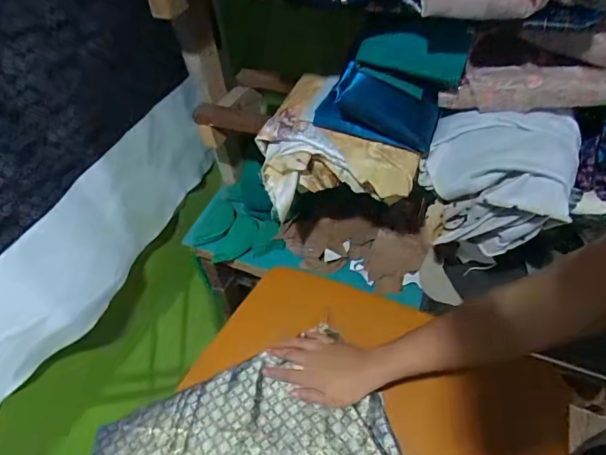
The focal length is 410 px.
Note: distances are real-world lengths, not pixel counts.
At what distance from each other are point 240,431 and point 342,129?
1.386 ft

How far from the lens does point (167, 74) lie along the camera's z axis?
32.17 inches

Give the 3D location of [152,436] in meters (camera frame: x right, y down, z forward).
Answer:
(-0.183, 0.255, 0.506)

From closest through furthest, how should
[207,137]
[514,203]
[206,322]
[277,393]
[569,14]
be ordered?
1. [569,14]
2. [514,203]
3. [277,393]
4. [207,137]
5. [206,322]

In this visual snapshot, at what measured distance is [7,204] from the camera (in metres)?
0.559

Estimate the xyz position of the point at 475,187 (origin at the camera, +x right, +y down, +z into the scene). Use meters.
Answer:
(0.221, -0.051, 0.530)

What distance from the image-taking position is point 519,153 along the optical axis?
1.644ft

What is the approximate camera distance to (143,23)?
0.692 meters

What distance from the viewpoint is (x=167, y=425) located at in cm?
51.6

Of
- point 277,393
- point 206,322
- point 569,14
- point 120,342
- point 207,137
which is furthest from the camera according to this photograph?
point 206,322

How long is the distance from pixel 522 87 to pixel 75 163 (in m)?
0.636

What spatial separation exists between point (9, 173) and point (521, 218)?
0.675 metres

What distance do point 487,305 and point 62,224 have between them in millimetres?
627

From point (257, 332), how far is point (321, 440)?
0.260m

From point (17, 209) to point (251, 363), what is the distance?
38.7 centimetres

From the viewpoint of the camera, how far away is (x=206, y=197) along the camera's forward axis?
107.4cm

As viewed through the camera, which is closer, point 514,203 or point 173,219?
point 514,203

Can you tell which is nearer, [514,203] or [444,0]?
[444,0]

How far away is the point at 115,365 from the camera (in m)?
0.960

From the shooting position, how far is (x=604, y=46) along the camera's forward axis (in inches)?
18.25

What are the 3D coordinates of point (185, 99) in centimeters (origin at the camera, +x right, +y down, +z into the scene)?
(-24.8, -27.1, 87.8)

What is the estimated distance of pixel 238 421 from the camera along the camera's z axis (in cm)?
52.1

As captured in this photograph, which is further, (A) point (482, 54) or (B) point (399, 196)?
(B) point (399, 196)
